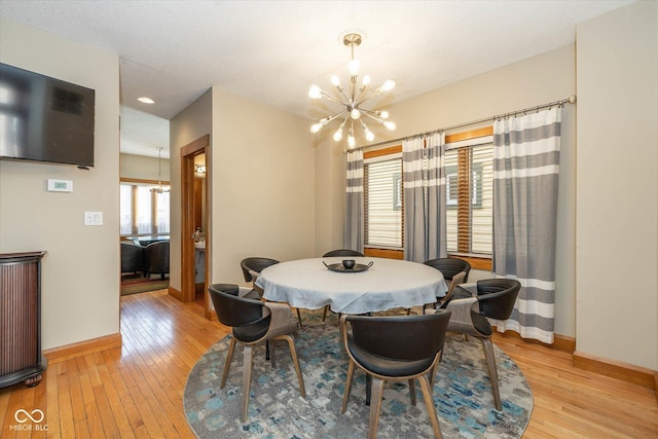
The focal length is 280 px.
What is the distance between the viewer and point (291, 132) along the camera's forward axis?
431 centimetres

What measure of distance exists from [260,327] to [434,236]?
2.32 m

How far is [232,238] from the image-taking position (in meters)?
3.61

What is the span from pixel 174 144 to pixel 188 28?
246cm

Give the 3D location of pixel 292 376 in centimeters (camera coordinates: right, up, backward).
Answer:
(-29, -124, -222)

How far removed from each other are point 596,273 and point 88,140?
446cm

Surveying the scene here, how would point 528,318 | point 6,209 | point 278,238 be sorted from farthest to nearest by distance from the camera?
point 278,238 → point 528,318 → point 6,209

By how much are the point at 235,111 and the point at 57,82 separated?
169cm

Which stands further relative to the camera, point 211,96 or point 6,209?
point 211,96

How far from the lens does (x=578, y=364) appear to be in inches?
92.4

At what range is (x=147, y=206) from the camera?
8117 millimetres

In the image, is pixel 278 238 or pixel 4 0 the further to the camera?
pixel 278 238

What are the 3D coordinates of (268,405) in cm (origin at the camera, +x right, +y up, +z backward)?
(-40, -124, -188)

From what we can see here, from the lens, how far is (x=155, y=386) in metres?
2.12

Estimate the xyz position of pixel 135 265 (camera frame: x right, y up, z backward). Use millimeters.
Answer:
(-3833, -915, -5582)

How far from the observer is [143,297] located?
4.46m

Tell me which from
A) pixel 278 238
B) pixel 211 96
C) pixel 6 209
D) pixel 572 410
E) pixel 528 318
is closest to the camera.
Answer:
pixel 572 410

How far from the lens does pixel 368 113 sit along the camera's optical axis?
2.63 meters

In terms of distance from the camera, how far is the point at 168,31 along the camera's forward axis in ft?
7.89

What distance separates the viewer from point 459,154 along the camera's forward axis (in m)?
3.36

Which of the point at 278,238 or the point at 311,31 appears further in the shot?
the point at 278,238

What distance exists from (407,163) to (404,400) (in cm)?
267

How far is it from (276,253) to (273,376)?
2047 millimetres
